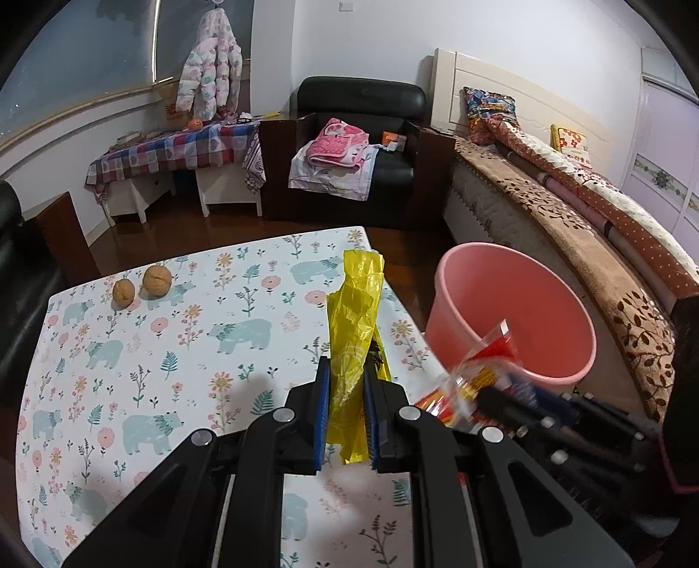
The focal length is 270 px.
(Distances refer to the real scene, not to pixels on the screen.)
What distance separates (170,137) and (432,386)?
1610mm

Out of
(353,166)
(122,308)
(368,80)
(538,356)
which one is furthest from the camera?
(368,80)

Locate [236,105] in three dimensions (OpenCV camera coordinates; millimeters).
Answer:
(-686, -1188, 1256)

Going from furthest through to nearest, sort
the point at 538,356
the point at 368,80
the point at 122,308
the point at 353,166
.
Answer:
the point at 368,80 → the point at 353,166 → the point at 538,356 → the point at 122,308

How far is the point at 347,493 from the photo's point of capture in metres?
0.152

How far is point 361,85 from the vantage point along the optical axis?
1.287 meters

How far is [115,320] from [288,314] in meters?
0.223

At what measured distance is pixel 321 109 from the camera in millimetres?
1355

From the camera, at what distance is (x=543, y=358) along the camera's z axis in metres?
0.319

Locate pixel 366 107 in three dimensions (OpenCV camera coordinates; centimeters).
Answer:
(11.8, -114.4, 133.5)

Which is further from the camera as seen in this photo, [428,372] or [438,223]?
[438,223]

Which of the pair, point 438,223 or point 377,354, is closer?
point 377,354

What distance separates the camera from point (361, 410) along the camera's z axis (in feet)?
0.352

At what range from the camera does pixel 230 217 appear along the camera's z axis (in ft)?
4.599

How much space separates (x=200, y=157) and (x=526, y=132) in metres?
2.117

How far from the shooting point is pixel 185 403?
0.188 m

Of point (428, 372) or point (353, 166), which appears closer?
point (428, 372)

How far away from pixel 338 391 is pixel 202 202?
1613 millimetres

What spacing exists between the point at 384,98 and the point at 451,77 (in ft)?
1.605

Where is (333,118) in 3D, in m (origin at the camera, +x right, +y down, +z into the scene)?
(-0.073, -0.986, 1.255)

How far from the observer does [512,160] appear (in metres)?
1.003

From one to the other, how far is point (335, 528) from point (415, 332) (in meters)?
0.188

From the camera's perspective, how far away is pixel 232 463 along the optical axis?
0.064 meters
